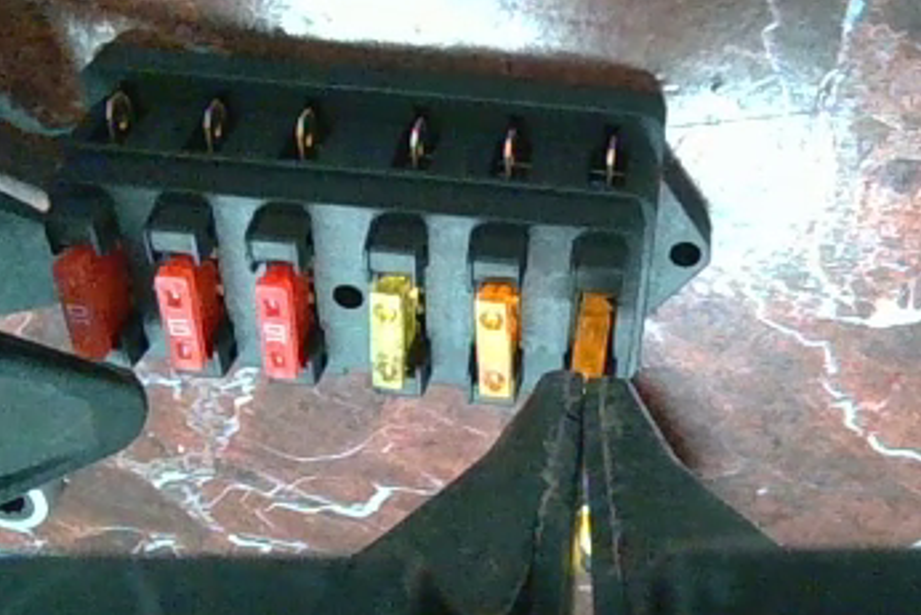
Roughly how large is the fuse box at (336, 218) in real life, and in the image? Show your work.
True span ≈ 10.4 cm
Edge pixels: (51, 192), (705, 253)
Apparent span = √((705 - 51)² + (253 - 192)²) = 657 px
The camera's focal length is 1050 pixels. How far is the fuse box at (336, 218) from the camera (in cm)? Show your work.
Depth = focal length · true span / apparent span = 1050 · 10.4 / 657 = 16.6 cm
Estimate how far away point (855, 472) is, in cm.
21.6
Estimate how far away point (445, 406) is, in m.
0.21
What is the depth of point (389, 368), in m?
0.16
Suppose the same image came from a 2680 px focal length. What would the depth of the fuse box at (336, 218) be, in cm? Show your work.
Depth = focal length · true span / apparent span = 2680 · 10.4 / 657 = 42.4 cm
